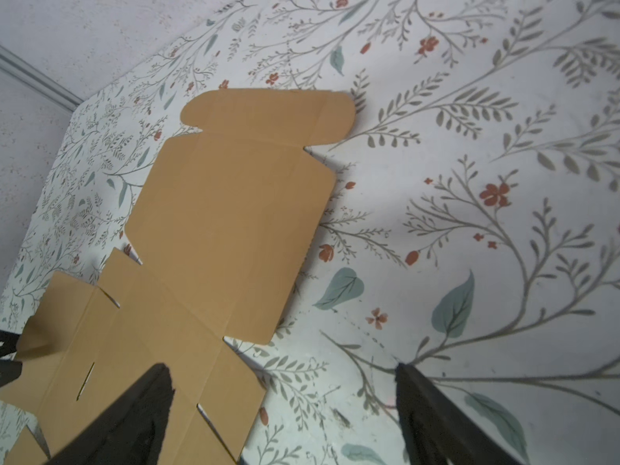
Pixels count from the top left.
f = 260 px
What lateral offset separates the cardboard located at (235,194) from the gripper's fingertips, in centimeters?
4.7cm left to line up with the cardboard located at (235,194).
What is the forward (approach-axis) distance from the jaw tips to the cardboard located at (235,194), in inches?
6.7in in the pointing direction.
